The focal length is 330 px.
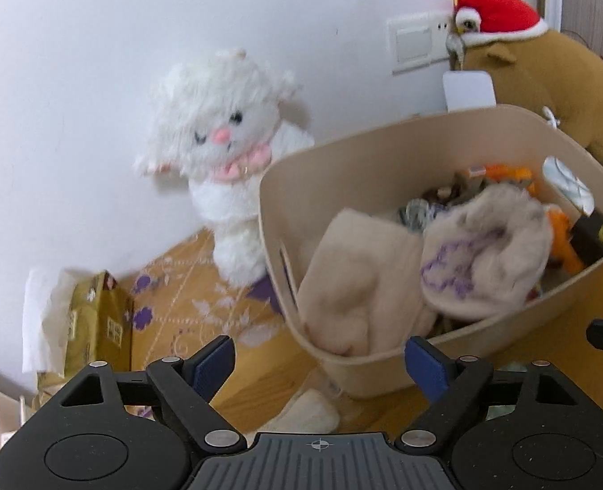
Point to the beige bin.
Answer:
(450, 349)

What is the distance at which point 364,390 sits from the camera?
220mm

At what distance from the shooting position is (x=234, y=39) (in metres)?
0.316

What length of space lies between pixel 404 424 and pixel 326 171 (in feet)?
0.772

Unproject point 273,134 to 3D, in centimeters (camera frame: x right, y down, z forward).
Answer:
(-2.7, -10.5, 30.2)

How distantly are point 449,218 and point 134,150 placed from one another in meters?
0.328

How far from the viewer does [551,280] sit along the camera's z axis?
10.15 inches

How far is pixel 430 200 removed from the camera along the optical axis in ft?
1.067

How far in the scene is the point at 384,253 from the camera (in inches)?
8.87

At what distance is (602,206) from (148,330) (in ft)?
1.623

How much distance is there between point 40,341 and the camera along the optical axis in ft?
0.767

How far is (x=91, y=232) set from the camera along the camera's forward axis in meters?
0.356

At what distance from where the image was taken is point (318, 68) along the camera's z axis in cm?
39.2

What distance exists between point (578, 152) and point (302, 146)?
0.899 ft

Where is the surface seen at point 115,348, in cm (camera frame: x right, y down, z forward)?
(-20.3, 10.9, 30.7)

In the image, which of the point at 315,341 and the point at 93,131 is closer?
the point at 315,341

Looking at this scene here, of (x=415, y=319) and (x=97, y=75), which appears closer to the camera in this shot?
(x=415, y=319)

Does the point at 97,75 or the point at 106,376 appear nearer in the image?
the point at 106,376
